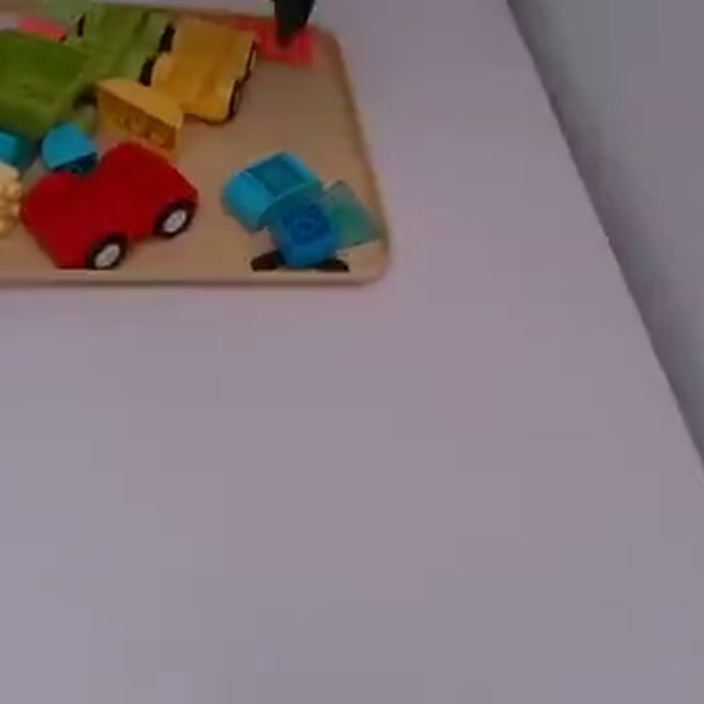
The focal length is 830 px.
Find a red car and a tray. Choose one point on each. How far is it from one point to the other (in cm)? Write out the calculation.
Red car: pixel (84, 218), depth ≈ 46.4 cm
Tray: pixel (298, 110), depth ≈ 60.1 cm
Gap in the image plane ≈ 15.0 cm
Depth gap = 60.1 - 46.4 = 13.7 cm
Total distance = √(gap in the image plane² + depth gap²) = √(15.0² + 13.7²) = 20.3 cm
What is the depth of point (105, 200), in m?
0.475
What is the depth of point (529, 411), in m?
0.479
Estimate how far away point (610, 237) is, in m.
0.626
